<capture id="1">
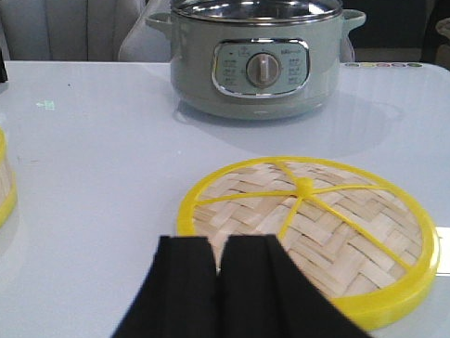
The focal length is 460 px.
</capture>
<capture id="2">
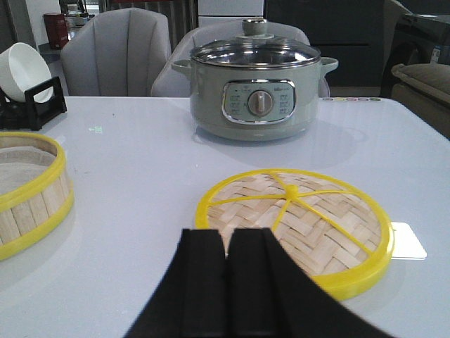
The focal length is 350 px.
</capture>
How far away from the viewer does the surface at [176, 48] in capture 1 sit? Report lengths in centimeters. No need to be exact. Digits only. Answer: 61
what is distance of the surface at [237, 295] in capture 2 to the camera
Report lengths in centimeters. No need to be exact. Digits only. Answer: 8
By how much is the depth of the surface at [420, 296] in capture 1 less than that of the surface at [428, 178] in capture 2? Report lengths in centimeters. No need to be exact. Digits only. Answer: 18
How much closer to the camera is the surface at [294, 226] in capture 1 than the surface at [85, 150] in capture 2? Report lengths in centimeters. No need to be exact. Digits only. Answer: 24
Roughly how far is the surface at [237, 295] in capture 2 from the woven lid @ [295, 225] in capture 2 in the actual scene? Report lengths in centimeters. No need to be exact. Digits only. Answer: 28
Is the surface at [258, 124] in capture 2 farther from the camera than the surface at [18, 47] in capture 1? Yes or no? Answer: No
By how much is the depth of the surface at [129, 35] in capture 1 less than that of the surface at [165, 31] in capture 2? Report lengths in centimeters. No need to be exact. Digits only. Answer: 47
